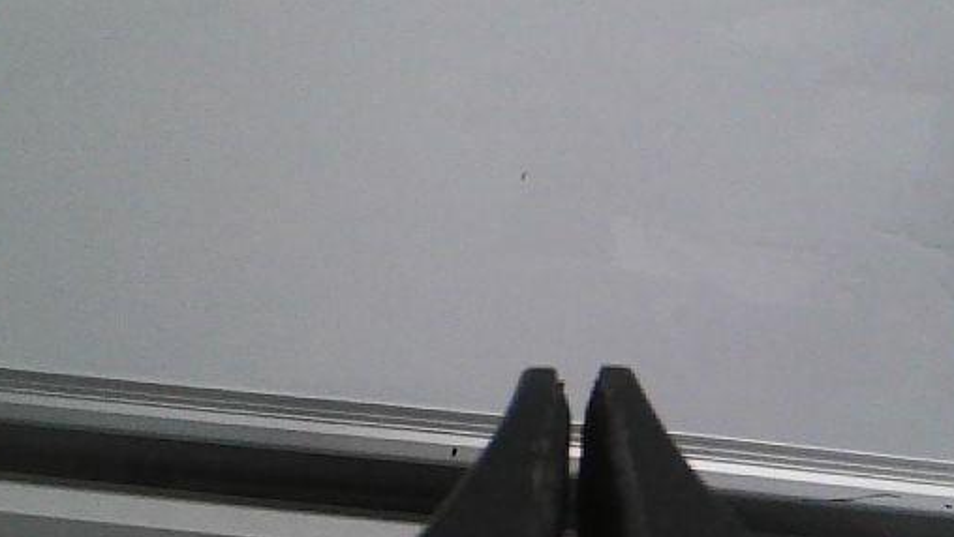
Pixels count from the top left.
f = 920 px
### What horizontal-and-vertical displacement aligns the gripper with the whiteboard seen at (412, 81) in inches?
Left 1.8 inches; up 0.1 inches.

### How much does the wrist need to advance for the fingertips to be even with the whiteboard seen at (412, 81) in inches?
About 6.3 inches.

